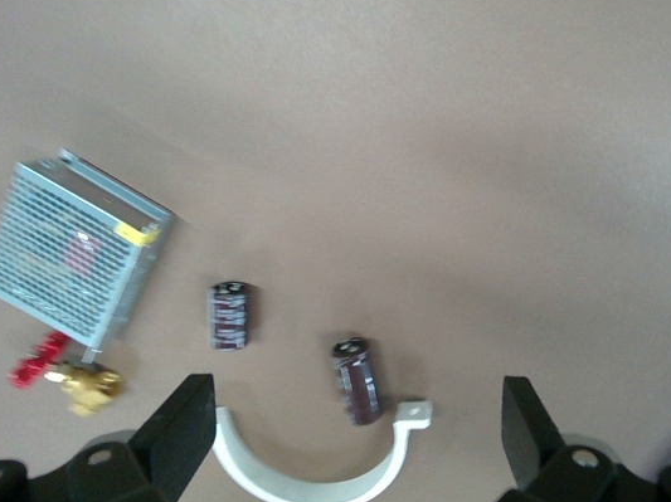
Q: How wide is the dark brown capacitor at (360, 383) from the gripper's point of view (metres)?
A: 0.029 metres
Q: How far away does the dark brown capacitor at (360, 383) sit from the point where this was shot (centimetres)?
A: 37.2 centimetres
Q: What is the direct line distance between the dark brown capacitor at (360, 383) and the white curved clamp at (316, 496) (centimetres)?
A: 12.7 centimetres
